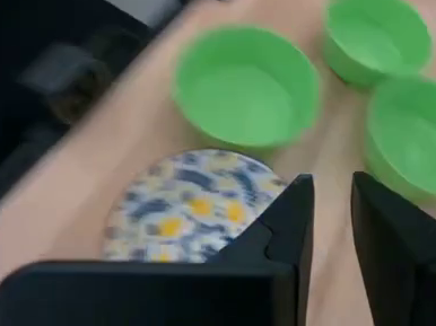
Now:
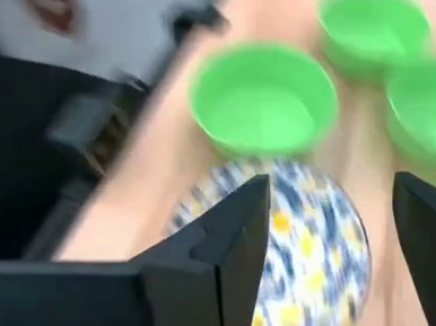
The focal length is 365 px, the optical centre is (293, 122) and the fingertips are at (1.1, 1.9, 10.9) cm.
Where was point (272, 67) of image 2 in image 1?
[265, 50]
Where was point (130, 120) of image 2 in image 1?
[110, 75]
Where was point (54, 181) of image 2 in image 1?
[23, 121]
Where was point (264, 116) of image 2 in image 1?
[244, 103]
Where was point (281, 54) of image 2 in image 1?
[278, 39]
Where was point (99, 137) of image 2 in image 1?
[72, 89]
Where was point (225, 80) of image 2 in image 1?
[216, 54]
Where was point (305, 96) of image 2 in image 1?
[289, 90]
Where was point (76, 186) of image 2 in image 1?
[42, 132]
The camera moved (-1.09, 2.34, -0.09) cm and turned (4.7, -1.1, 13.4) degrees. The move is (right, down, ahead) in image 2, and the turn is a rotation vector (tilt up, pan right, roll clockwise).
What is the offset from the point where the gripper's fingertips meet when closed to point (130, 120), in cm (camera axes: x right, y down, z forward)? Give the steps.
Same point in image 1: (110, 75)
Lens distortion: small
Corrected for the turn = (110, 75) rotated by (-4.7, 1.1, -13.4) degrees = (117, 147)
Disparity in y = 147 - 120 = 27 px
Pixels from centre = 147 - 122 = 25 px
Depth = (focal length * move down - pixels from centre * move ahead) / disparity = (365 * 2.34 - 25 * (-0.09)) / 27 = (854.1 - (-2.25)) / 27 = 856.35 / 27 = 31.7 cm
Right of the camera = (x - centre x) * depth / focal length = (130 - 293) * 31.7 / 365 = -14.2 cm
Down from the camera = (y - centre y) * depth / focal length = (120 - 122) * 31.7 / 365 = -0.2 cm
From the fingertips = (right, down, depth) - fingertips = (-14.2, -0.2, 31.7) - (1.1, 1.9, 10.9) = (-15.3, -2.1, 20.8) cm
Between the fingers? no
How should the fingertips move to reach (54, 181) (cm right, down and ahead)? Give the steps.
Same point in image 1: (23, 121)
Lens distortion: small
Corrected for the turn = (23, 121) rotated by (-4.7, 1.1, -13.4) degrees = (42, 212)
Disparity in y = 212 - 181 = 31 px
Pixels from centre = 212 - 122 = 90 px
Depth = (focal length * move down - pixels from centre * move ahead) / disparity = (365 * 2.34 - 90 * (-0.09)) / 31 = (854.1 - (-8.1)) / 31 = 862.2 / 31 = 27.8 cm
Right of the camera ~ -18.5 cm
Down from the camera ~ 4.5 cm
From the fingertips = (right, down, depth) - fingertips = (-18.5, 4.5, 27.8) - (1.1, 1.9, 10.9) = (-19.6, 2.6, 16.9) cm
Between the fingers? no
